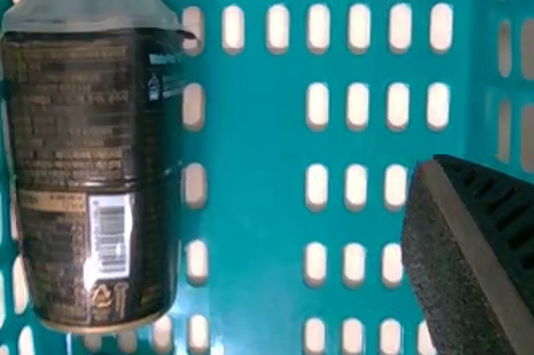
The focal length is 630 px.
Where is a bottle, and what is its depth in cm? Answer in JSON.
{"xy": [90, 44], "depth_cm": 22.2}
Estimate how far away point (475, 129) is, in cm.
27.5
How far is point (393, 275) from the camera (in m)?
0.294
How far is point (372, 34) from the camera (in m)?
0.280
